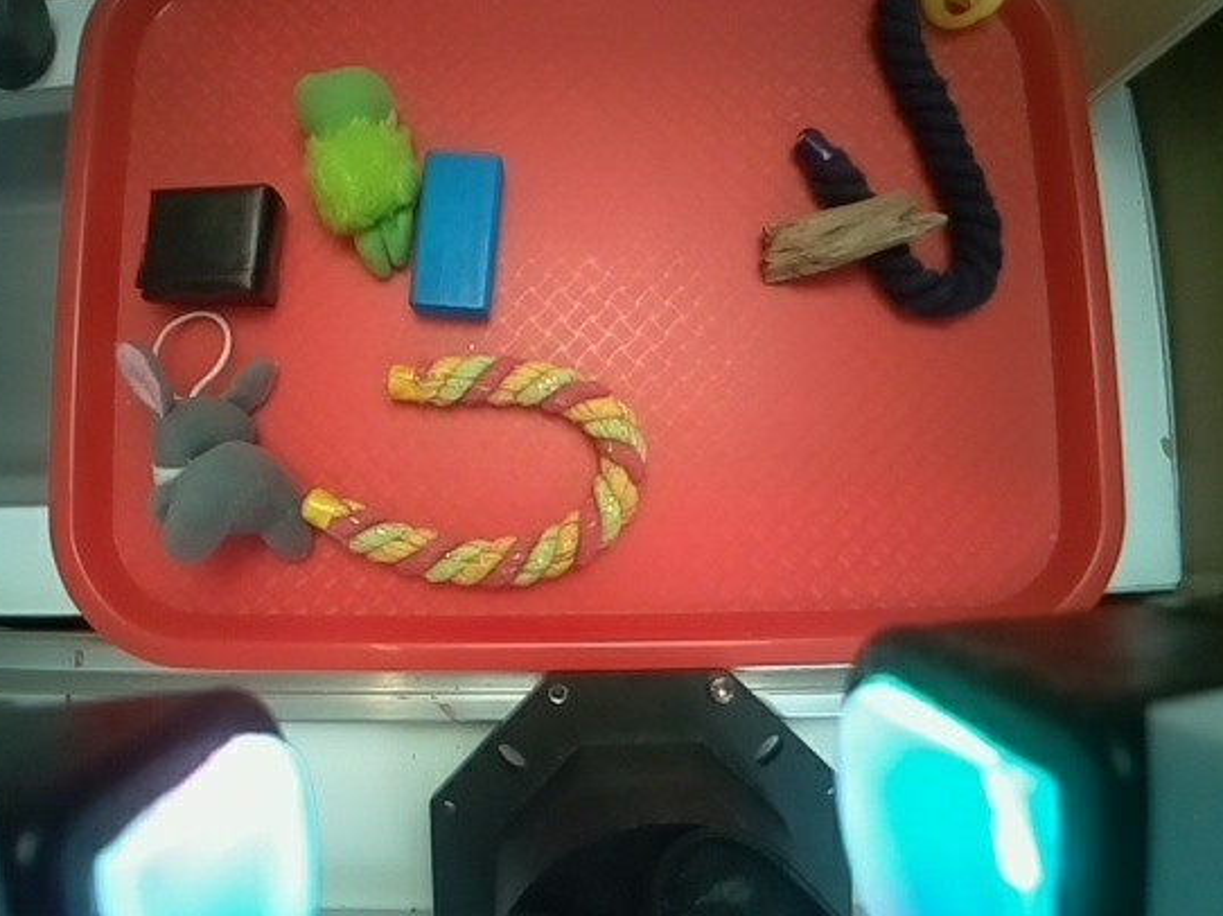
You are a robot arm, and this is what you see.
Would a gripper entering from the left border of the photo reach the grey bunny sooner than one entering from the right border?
Yes
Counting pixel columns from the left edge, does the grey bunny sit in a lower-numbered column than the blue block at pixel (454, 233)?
Yes
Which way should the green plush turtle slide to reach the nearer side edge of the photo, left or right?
Left
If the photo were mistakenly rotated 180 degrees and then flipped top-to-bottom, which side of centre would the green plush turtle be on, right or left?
Right
